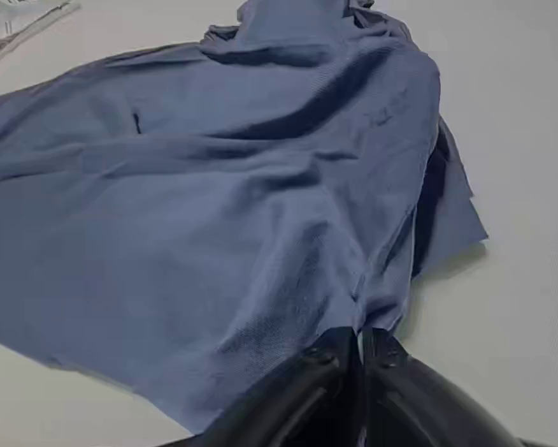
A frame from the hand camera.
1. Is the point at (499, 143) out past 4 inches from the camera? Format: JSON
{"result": true}
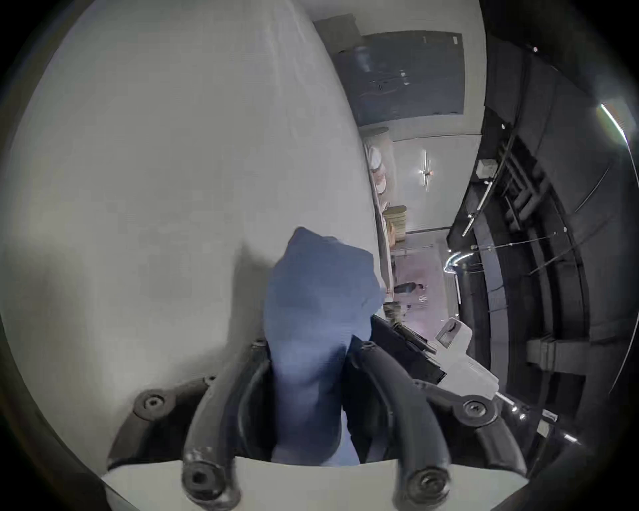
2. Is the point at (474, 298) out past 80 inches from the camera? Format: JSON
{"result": true}
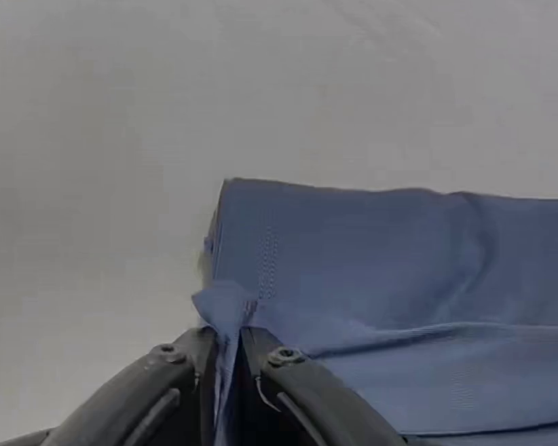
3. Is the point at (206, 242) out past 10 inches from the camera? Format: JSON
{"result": false}
